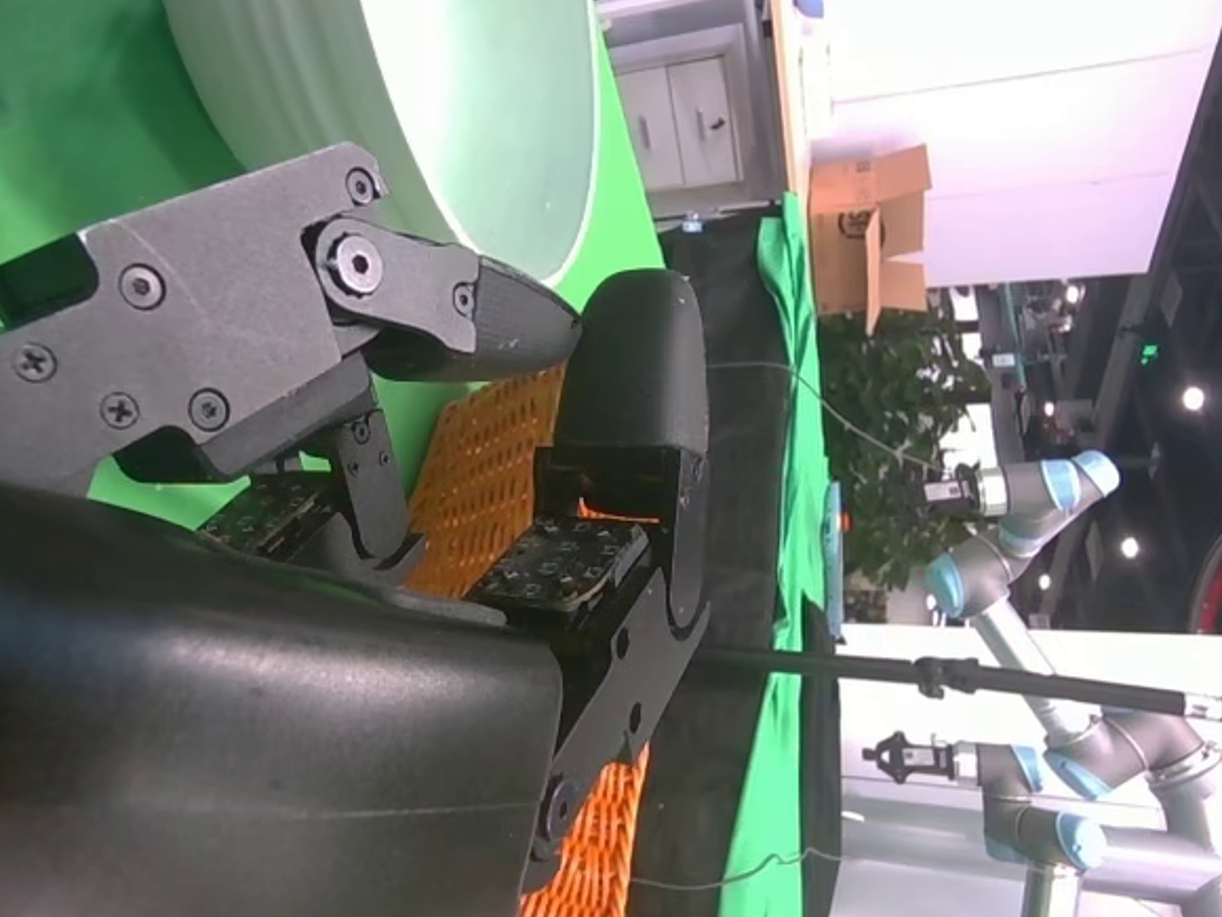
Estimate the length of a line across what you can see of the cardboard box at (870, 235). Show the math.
True size ≈ 47.9 cm
Opposite edges: (870, 161), (870, 332)
Apparent size = 332 − 161 = 171 px
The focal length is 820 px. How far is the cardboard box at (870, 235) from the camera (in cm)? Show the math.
Depth = focal length × true size / apparent size = 820 × 47.9 / 171 = 229.7 cm
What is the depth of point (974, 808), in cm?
139.2
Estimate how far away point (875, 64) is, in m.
2.20
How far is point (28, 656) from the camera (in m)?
0.07
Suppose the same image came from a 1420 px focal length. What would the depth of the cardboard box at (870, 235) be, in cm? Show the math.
Depth = focal length × true size / apparent size = 1420 × 47.9 / 171 = 397.8 cm
